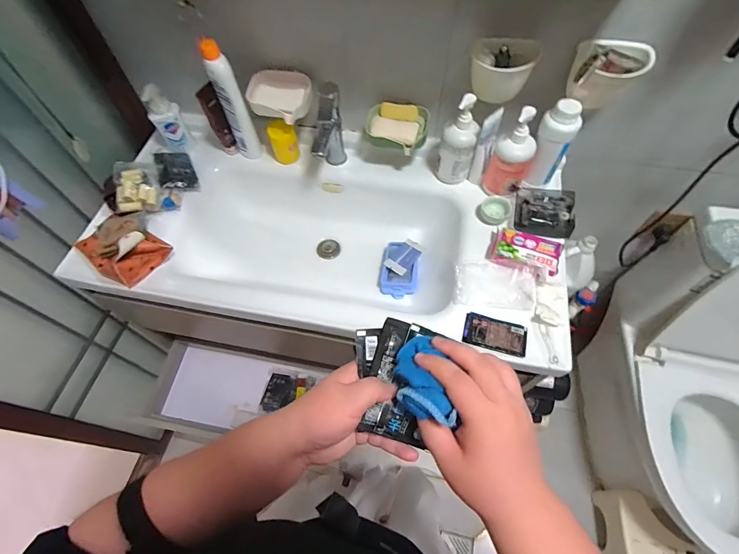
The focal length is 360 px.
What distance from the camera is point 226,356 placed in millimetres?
1233

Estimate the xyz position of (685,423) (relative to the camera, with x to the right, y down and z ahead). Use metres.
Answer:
(0.872, 0.409, 1.027)

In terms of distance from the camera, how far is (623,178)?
2.747ft

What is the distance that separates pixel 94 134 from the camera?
863 mm

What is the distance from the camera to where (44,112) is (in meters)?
0.739

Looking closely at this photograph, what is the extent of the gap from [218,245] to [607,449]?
1.319 metres

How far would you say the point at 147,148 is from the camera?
93.2 centimetres

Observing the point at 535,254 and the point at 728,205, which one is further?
the point at 728,205

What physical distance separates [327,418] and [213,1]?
2.597 ft

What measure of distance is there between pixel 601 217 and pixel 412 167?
478 mm

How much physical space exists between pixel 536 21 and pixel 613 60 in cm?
14.2

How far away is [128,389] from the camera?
105.8cm

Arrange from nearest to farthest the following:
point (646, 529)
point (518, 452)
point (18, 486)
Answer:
point (518, 452)
point (646, 529)
point (18, 486)

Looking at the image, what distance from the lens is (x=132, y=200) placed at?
0.760 m

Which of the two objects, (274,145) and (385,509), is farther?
(274,145)

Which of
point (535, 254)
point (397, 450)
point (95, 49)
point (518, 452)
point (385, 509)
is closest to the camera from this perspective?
point (518, 452)

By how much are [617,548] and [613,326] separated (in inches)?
24.37

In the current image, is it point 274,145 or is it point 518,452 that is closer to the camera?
point 518,452

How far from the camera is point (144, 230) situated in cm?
75.0

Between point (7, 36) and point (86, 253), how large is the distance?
41.1 centimetres

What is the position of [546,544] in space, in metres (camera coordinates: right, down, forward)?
(0.122, 0.186, 0.250)

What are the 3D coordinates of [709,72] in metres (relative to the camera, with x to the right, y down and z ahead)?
(0.568, -0.342, 0.647)

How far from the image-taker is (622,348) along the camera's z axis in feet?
3.529
